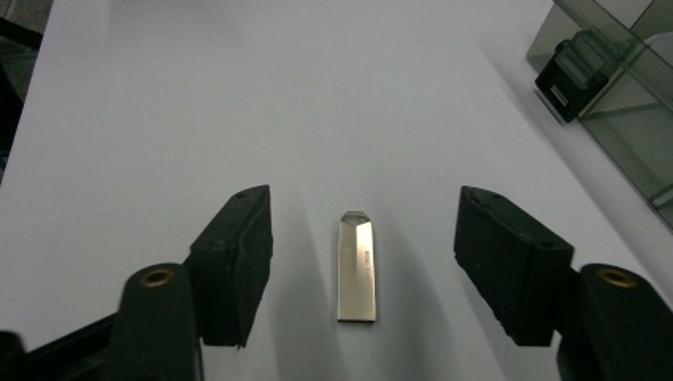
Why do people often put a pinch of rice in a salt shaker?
The rice absorbs moisture and helps keep the salt from clumping.

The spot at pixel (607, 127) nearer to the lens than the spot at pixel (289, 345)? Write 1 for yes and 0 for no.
0

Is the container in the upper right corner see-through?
Yes, it is see-through

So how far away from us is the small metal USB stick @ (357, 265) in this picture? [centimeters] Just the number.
11.8

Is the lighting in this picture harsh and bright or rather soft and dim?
Rather soft and dim

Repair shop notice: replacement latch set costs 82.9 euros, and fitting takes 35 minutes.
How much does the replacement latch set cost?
The replacement latch set costs 82.9 euros.

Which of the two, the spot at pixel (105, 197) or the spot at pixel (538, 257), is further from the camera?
spot at pixel (105, 197)

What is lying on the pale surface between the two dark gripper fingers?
A small metal USB stick

